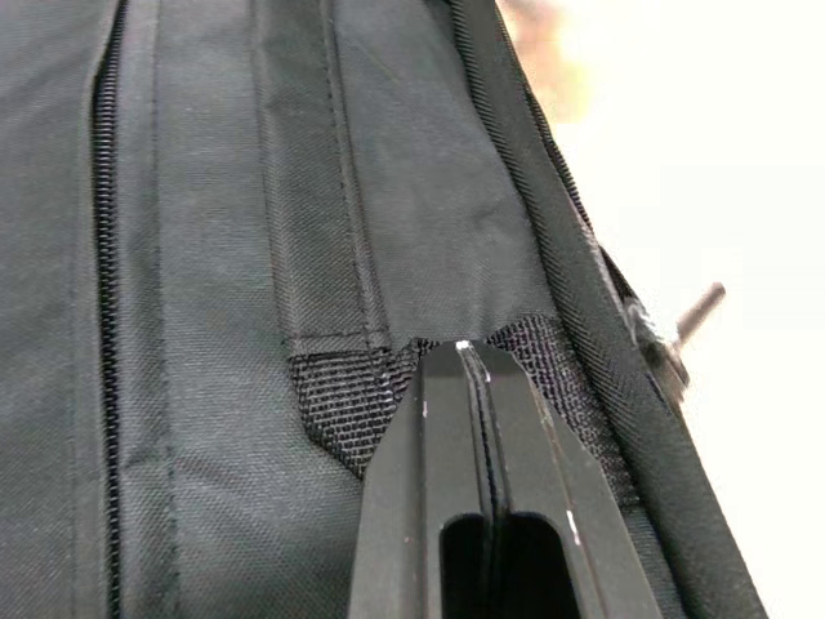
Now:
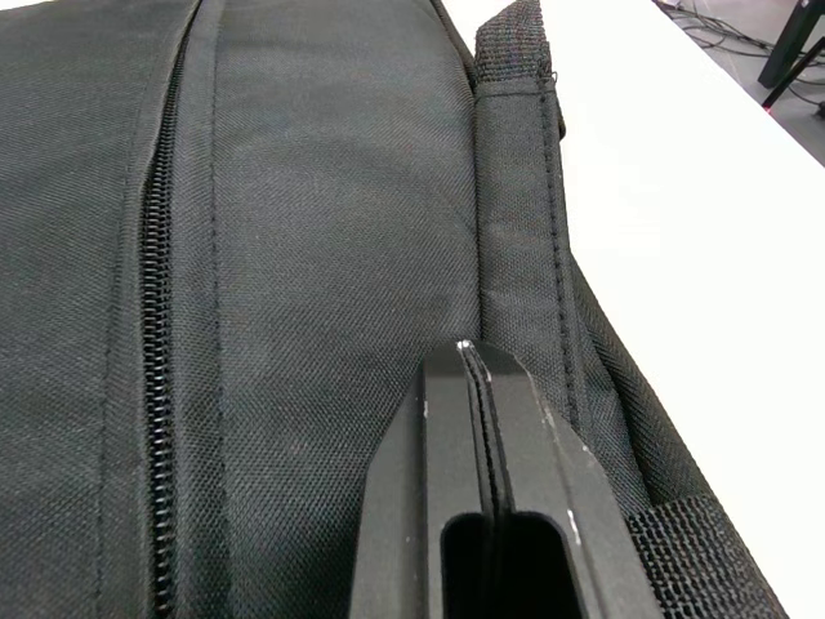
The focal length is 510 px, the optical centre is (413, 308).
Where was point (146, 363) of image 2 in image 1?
[91, 216]
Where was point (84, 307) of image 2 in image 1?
[48, 188]
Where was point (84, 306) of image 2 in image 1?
[48, 187]
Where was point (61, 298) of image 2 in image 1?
[33, 185]
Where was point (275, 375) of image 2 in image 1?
[190, 213]
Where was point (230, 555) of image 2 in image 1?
[160, 336]
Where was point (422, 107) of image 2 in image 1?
out of view
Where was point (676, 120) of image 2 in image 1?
out of view
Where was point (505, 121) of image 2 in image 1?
out of view
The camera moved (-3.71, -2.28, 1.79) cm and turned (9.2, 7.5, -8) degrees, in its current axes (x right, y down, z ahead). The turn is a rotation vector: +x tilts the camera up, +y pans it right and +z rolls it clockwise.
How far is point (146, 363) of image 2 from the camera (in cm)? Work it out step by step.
Match in image 1: (91, 216)
Lens distortion: small
With the camera's turn undone = (91, 216) rotated by (-9.2, -7.5, 8) degrees = (10, 242)
Shift in x = 10 − 146 = -136 px
Pixels from centre = 10 − 413 = -403 px
Depth = (focal length × move right − pixels from centre × move ahead) ÷ shift = (510 × (-3.71) − (-403) × 1.79) ÷ (-136) = (-1892.1 − (-721.37)) ÷ (-136) = -1170.73 ÷ (-136) = 8.6 cm
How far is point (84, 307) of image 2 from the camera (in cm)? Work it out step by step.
Match in image 1: (48, 188)
Lens distortion: small
With the camera's turn undone = (48, 188) rotated by (-9.2, -7.5, 8) degrees = (-31, 206)
Shift in x = -31 − 84 = -115 px
Pixels from centre = -31 − 413 = -444 px
Depth = (focal length × move right − pixels from centre × move ahead) ÷ shift = (510 × (-3.71) − (-444) × 1.79) ÷ (-115) = (-1892.1 − (-794.76)) ÷ (-115) = -1097.34 ÷ (-115) = 9.5 cm
